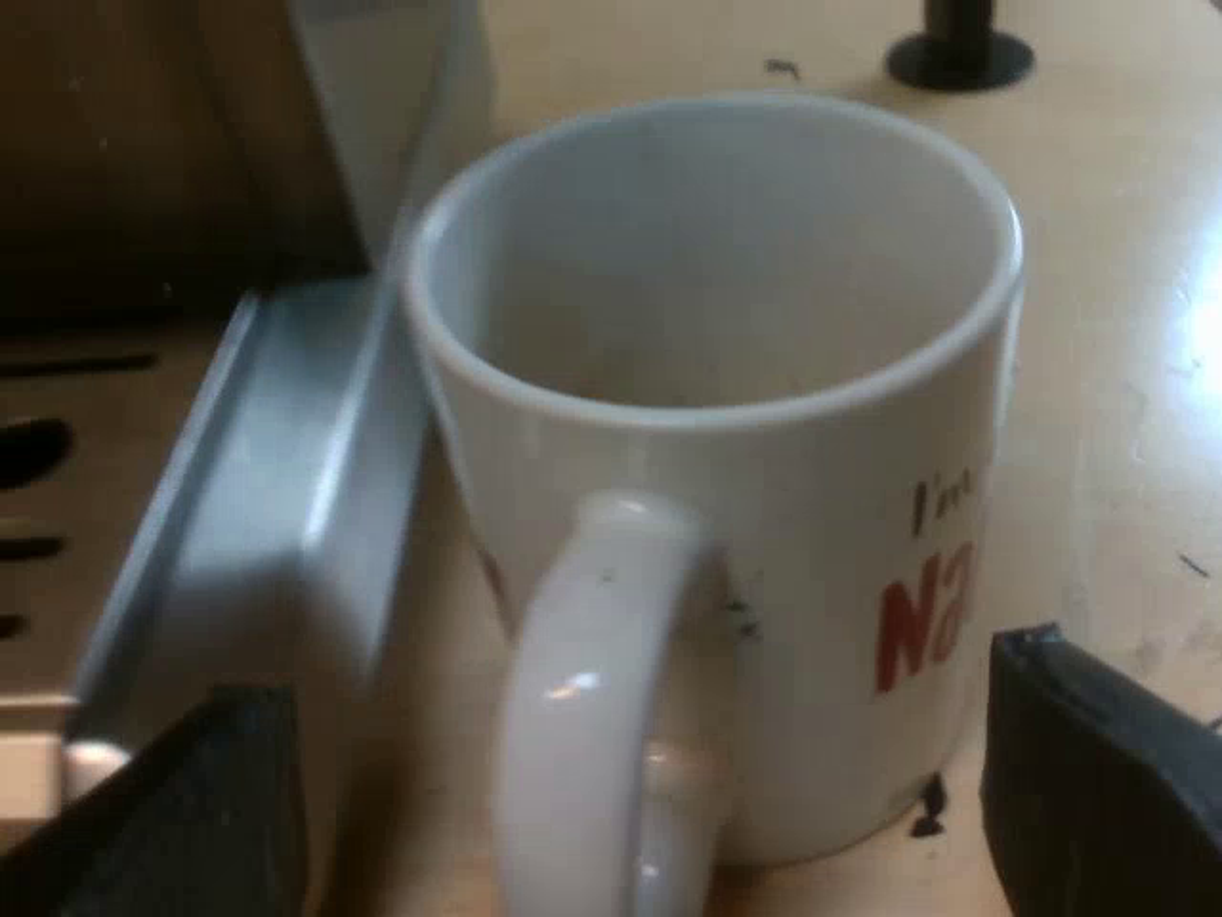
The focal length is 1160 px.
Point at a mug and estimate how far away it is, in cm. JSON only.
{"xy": [764, 383], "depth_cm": 21.2}
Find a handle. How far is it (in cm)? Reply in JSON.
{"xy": [592, 726], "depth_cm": 12.1}
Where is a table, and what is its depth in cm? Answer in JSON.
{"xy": [1127, 287], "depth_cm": 30.8}
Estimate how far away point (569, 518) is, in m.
0.145
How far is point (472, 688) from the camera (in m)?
0.226
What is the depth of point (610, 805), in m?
0.121
